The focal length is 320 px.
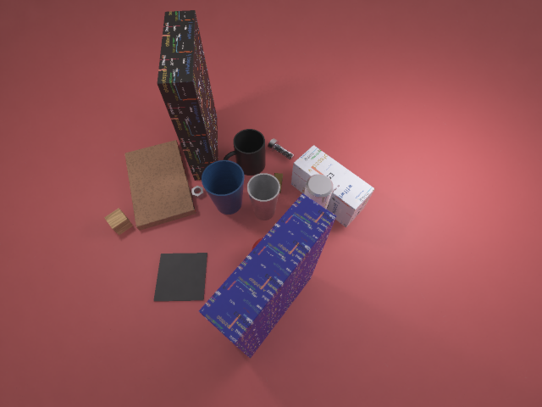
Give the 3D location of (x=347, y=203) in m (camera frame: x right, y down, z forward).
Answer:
(0.156, -0.001, 0.643)

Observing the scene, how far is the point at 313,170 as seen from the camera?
2.238 feet

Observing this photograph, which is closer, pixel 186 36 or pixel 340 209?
pixel 186 36

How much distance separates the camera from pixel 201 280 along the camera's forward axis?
0.65 meters

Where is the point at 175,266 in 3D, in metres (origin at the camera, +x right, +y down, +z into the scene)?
(-0.201, 0.133, 0.667)

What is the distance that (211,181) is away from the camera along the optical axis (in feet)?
2.27

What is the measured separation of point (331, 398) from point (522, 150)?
0.77m

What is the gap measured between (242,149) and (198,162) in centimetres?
12.8

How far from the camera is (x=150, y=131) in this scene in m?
0.85

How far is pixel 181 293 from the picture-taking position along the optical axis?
2.100ft

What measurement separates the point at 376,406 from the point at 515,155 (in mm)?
701

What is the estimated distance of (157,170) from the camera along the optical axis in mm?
762

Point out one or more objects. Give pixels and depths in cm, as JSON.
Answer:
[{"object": "tile", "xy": [181, 277], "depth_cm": 65.6}, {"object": "box", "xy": [188, 90], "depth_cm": 53.4}, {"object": "cup", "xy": [224, 183], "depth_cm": 72.7}, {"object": "mug", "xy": [249, 145], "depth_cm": 78.6}]

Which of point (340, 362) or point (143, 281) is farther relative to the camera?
point (143, 281)

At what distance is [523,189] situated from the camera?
76.3cm

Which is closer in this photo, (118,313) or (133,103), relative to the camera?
(118,313)

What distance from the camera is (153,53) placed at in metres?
1.00

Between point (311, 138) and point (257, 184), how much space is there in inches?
9.75
